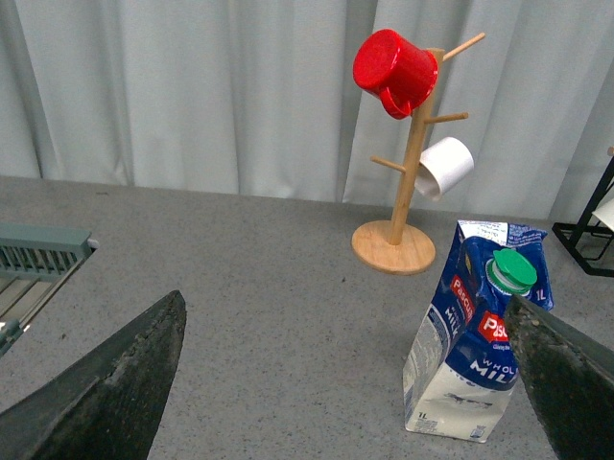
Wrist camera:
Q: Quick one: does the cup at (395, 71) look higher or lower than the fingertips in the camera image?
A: The cup at (395, 71) is higher in the camera image.
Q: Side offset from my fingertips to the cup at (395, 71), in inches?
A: Should be 3.3 inches right.
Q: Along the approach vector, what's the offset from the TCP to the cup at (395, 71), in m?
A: The cup at (395, 71): 0.350 meters.
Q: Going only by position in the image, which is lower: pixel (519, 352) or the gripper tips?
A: Pixel (519, 352) is lower in the image.
